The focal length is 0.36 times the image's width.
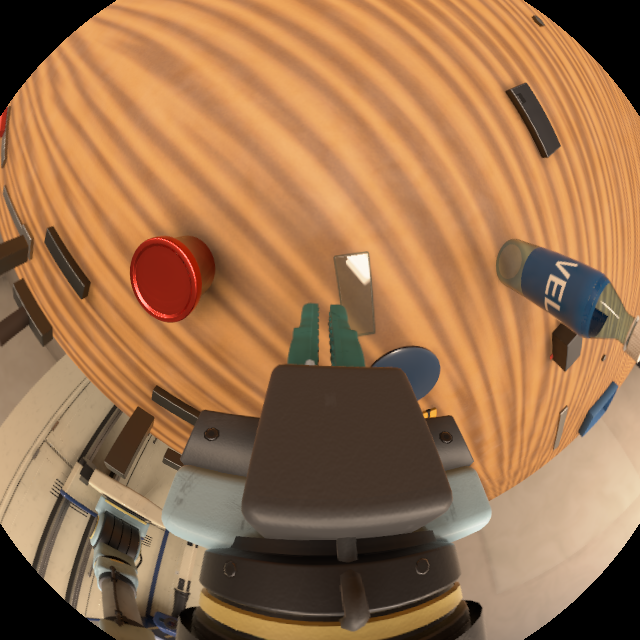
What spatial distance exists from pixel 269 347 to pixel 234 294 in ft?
0.22

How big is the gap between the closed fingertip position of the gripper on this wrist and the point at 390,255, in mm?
85

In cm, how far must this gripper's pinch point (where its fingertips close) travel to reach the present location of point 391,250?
8.8

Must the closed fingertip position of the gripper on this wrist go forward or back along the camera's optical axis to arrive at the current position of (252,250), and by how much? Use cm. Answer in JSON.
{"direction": "forward", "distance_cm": 2.3}

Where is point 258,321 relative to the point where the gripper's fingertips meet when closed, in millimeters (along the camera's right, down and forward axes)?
(-65, 6, 57)

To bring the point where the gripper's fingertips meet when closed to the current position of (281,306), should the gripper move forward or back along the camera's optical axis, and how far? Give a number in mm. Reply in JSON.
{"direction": "forward", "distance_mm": 49}

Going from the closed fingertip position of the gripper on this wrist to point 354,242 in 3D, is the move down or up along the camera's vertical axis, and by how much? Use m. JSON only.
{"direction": "up", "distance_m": 0.063}

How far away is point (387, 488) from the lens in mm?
25

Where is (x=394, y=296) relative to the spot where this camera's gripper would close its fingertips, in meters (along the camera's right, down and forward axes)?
(0.069, -0.018, 0.044)

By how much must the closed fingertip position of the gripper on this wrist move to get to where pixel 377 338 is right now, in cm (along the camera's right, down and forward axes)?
(5.8, 2.4, 6.6)

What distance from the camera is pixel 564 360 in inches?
8.61

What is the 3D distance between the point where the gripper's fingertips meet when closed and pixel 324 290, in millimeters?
48

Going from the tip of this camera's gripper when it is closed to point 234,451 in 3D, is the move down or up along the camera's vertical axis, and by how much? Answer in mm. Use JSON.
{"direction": "down", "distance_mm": 38}

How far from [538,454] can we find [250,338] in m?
1.17

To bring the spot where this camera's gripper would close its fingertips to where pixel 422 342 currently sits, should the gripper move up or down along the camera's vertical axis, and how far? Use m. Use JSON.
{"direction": "down", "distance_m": 0.030}

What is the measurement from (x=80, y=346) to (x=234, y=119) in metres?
0.44

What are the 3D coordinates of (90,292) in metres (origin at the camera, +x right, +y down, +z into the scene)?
(-0.324, -0.039, 0.204)

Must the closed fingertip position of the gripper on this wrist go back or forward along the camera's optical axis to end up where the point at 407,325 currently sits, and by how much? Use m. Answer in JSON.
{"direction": "forward", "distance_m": 0.059}

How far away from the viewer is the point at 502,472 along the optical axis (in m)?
0.52

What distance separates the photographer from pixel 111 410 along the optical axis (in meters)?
0.45
